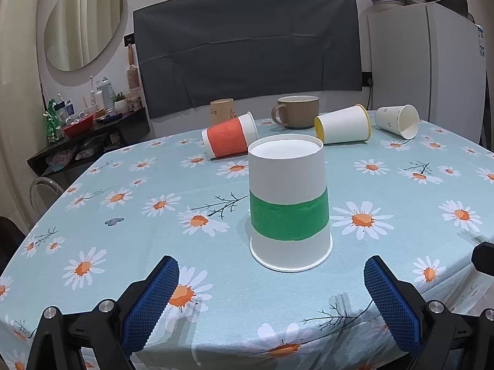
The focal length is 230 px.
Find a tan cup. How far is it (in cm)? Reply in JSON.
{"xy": [221, 108], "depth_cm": 45.6}
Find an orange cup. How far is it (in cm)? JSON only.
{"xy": [230, 137], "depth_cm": 37.1}
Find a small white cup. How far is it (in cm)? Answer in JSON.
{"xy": [401, 120], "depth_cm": 41.5}
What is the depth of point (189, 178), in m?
0.341
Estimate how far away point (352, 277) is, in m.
0.162
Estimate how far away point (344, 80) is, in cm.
111.4
